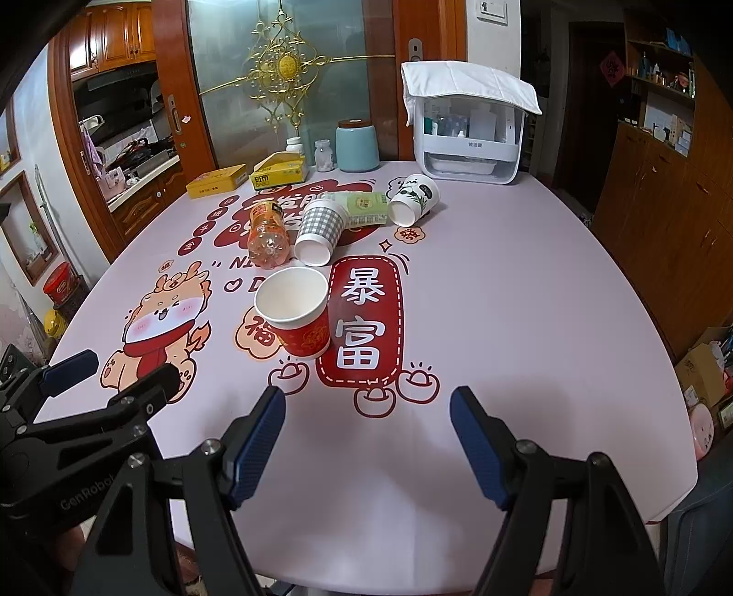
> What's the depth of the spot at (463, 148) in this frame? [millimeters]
518mm from the camera.
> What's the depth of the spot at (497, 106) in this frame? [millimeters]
451mm from the camera.
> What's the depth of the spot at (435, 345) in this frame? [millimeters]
296mm from the camera.
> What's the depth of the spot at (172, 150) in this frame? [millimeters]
1408mm from the camera.
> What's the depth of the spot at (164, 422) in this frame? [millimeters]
239mm from the camera.
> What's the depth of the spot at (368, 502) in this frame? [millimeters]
194mm from the camera.
